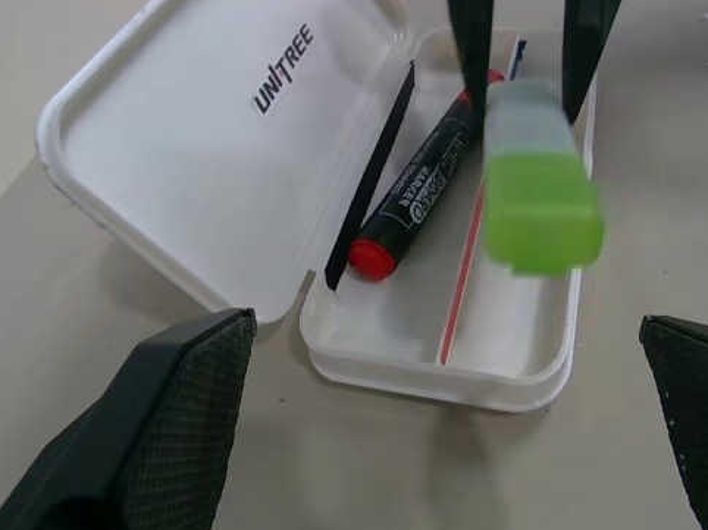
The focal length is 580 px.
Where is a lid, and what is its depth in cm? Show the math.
Position in the image: (215, 134)
Edges: (142, 11), (358, 181)
Apparent size = √((358 − 142)² + (181 − 11)²) = 275 px
Real size ≈ 9.4 cm
Depth = focal length × real size / apparent size = 580 × 9.4 / 275 = 19.8 cm
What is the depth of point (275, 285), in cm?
18.8
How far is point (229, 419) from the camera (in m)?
0.09
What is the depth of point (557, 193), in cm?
12.9
